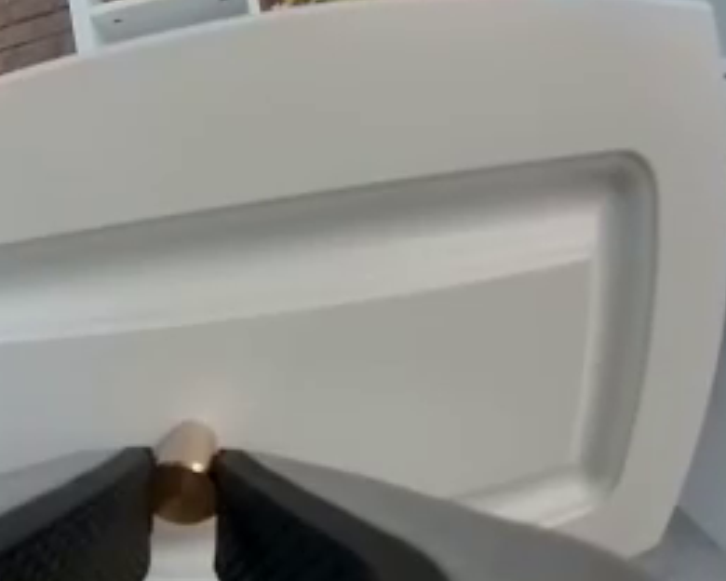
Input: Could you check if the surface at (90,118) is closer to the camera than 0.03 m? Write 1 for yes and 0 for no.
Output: 0
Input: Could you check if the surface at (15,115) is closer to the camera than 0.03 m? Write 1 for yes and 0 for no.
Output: 0
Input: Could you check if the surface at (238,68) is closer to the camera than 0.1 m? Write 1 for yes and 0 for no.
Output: 1
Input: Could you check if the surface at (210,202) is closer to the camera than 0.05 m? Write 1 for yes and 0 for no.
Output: 0
